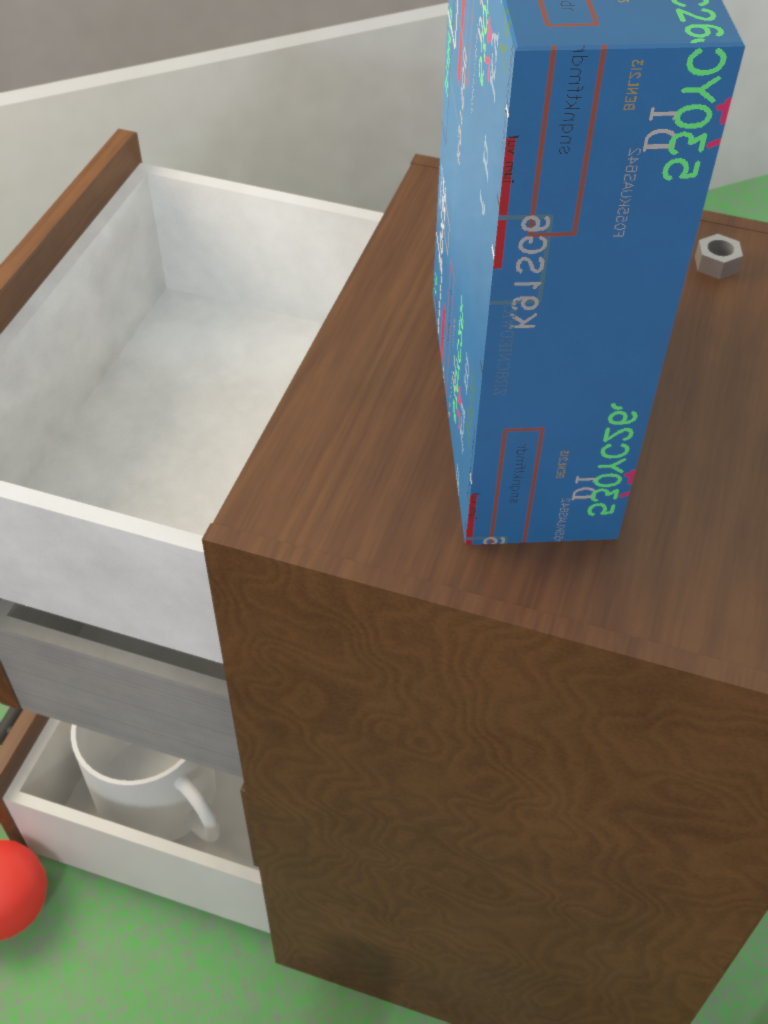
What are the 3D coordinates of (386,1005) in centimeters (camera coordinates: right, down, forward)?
(0.2, 33.6, 79.7)

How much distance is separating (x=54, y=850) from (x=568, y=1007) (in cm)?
37.6

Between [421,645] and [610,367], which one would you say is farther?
[421,645]

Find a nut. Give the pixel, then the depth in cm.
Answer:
[718, 256], 55.6 cm

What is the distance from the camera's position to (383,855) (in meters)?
0.621

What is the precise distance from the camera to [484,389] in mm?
390

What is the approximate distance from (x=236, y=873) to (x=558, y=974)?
0.218 metres

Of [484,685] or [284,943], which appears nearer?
[484,685]

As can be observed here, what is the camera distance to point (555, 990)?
0.685 meters

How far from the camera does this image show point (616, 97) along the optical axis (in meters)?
0.311

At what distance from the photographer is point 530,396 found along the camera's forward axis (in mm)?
394

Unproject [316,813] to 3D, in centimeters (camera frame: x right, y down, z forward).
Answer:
(-3.5, 15.7, 60.9)

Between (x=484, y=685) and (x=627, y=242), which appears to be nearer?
(x=627, y=242)

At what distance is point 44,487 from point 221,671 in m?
0.150

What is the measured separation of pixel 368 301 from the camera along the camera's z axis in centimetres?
54.8

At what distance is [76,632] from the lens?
69.5 centimetres

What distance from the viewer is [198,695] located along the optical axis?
23.11 inches

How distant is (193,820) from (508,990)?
25.9cm
